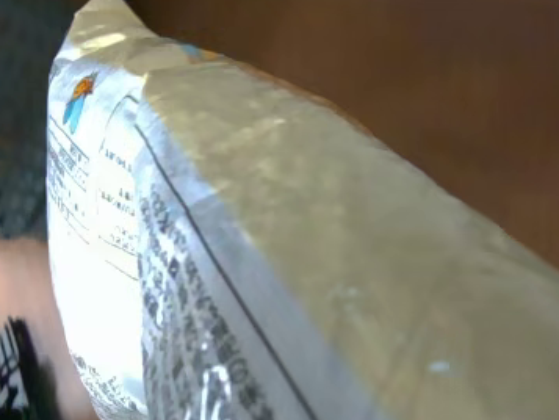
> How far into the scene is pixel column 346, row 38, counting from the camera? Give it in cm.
47.0
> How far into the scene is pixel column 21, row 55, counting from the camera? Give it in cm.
60.1
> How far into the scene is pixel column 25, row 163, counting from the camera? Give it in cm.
67.5
